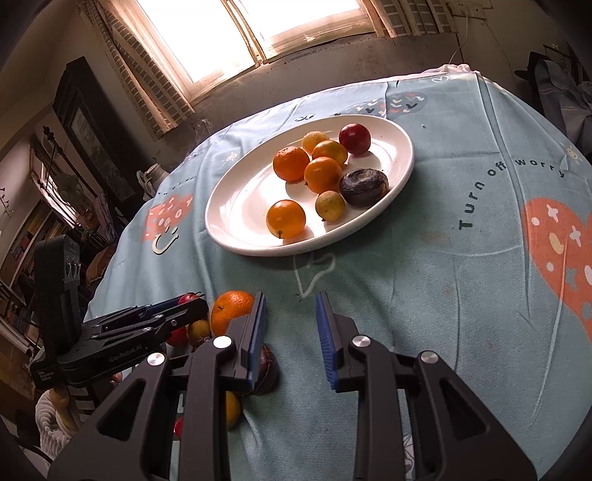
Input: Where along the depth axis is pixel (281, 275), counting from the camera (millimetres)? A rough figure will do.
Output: 200 millimetres
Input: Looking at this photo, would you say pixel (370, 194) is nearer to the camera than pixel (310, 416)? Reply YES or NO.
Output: NO
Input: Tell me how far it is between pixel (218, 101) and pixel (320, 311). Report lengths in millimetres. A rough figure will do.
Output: 1267 millimetres
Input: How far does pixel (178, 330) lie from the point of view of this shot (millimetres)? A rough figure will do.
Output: 186 millimetres
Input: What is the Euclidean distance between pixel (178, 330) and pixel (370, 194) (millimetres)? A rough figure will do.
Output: 215 millimetres
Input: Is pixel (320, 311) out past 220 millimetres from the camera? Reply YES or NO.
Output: NO
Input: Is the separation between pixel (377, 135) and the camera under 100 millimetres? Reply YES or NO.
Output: NO
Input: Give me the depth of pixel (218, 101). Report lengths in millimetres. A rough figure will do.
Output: 1006 millimetres
